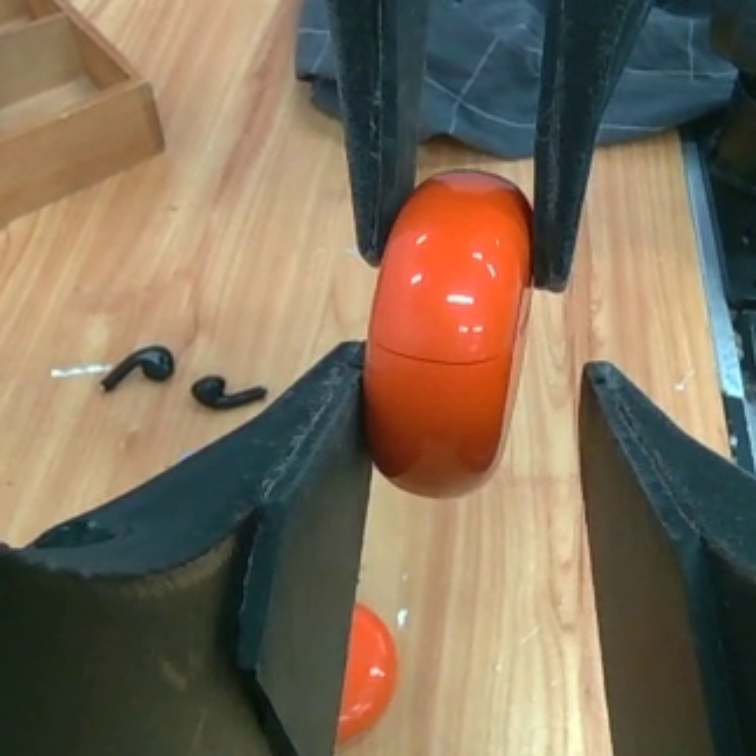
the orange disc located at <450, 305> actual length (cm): 4.7
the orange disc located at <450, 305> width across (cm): 2.0
